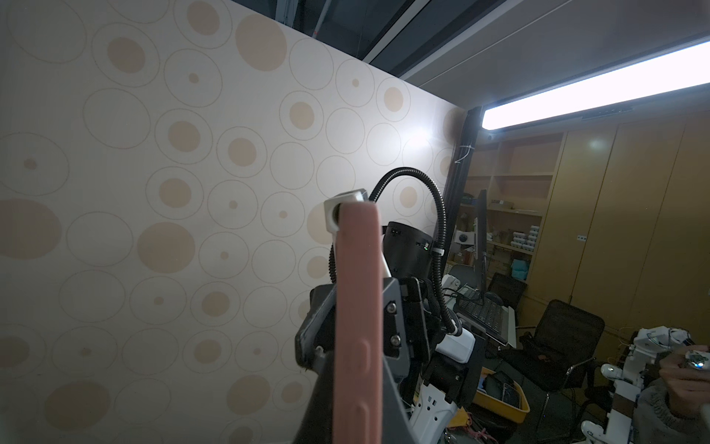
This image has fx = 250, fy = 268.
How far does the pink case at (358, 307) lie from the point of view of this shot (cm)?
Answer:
Roughly 6.3 cm.
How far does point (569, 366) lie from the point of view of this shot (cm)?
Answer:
Roughly 200.7 cm.
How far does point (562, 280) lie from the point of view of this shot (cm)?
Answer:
Roughly 280.4 cm.
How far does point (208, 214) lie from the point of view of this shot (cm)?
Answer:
Roughly 55.3 cm.
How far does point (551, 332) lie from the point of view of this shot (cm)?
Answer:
Roughly 226.7 cm.
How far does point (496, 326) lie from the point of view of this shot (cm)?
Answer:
Roughly 70.6 cm.
